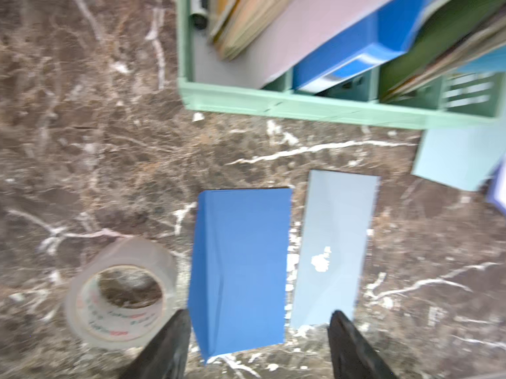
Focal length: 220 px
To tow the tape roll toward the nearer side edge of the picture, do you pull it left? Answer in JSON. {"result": "yes"}
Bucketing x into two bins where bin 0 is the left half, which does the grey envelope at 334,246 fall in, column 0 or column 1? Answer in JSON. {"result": "column 1"}
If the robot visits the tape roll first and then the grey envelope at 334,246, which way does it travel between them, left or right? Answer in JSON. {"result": "right"}
